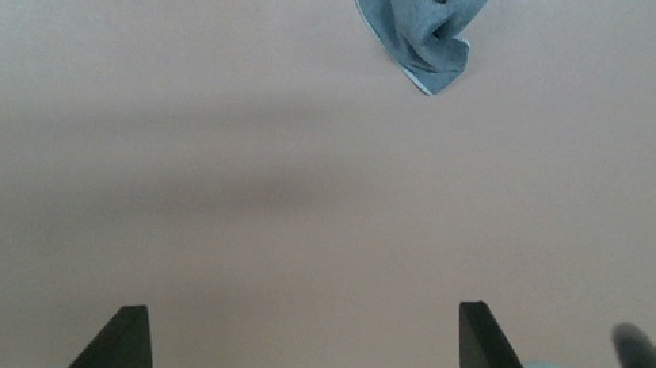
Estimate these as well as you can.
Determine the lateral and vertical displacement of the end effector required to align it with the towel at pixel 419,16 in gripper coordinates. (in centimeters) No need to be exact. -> The in-plane displacement from the gripper axis to the towel at pixel 419,16 amounts to 9 centimeters to the right and 12 centimeters up.
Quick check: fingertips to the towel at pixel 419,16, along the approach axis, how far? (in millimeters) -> 368 millimeters more.
